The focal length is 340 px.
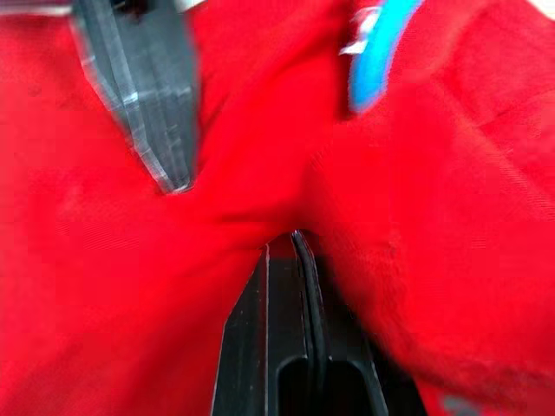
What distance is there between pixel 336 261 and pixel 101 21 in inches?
3.63

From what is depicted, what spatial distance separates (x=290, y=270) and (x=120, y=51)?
7.7cm

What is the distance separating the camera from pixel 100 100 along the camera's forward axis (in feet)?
0.331

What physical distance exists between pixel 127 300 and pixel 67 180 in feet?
0.119

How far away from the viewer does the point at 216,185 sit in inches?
3.74

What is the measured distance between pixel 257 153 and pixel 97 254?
0.050 m

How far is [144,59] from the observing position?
0.095 meters

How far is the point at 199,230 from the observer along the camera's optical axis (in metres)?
0.092

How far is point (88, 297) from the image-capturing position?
8.2cm

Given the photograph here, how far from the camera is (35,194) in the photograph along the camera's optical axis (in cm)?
8.7

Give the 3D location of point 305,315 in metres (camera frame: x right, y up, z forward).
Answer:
(0.006, -0.020, 0.061)

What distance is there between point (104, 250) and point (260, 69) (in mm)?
66

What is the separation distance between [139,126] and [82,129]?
18mm

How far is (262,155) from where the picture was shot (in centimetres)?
9.6

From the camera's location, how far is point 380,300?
64 mm

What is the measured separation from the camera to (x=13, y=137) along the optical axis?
9.0 centimetres

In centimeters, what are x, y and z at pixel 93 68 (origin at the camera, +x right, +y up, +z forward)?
(-5.1, 3.8, 9.4)

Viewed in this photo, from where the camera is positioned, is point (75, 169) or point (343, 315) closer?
point (343, 315)

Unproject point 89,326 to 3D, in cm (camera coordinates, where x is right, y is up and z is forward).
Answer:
(-4.4, -2.9, 8.0)

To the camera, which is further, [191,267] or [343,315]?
[191,267]
